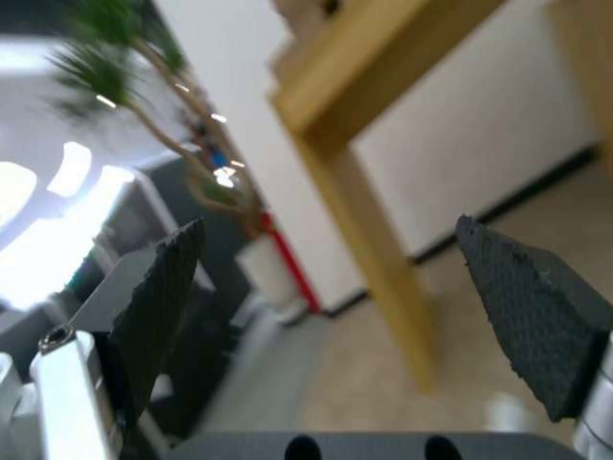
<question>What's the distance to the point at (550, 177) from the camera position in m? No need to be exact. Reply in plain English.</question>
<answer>Somewhere near 1.2 m.</answer>
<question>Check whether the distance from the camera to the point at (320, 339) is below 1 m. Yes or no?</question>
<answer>No.</answer>
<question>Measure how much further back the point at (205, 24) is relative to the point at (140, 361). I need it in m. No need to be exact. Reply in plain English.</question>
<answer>My estimate is 1.5 m.</answer>
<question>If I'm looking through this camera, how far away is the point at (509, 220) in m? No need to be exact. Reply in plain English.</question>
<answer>The point at (509, 220) sits about 1.2 m away.</answer>
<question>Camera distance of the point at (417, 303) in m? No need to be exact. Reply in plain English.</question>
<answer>1.1 m, roughly.</answer>
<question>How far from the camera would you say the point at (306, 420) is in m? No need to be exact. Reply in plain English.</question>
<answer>Looks like 1.2 m.</answer>
